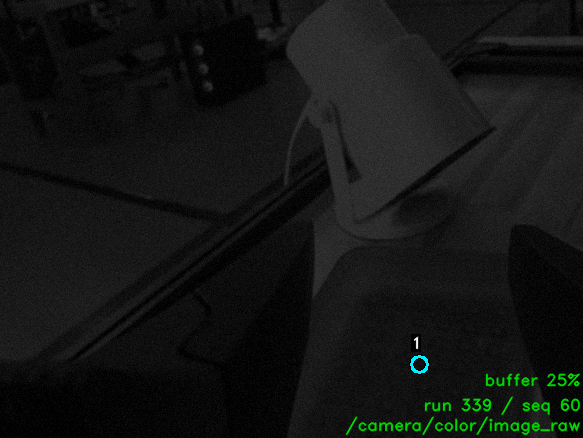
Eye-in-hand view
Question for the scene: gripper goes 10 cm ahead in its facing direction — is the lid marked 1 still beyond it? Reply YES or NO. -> YES.
